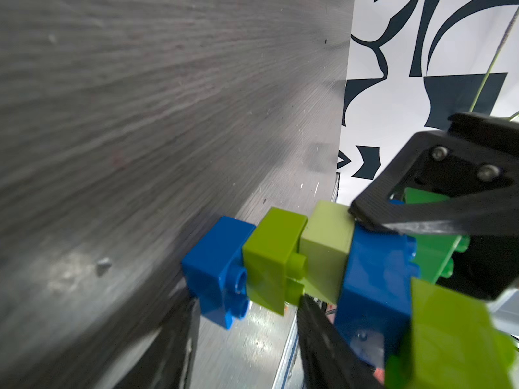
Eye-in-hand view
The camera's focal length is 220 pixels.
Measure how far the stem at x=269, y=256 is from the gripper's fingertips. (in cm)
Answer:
3.4 centimetres.
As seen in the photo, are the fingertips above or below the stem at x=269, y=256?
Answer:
Below.
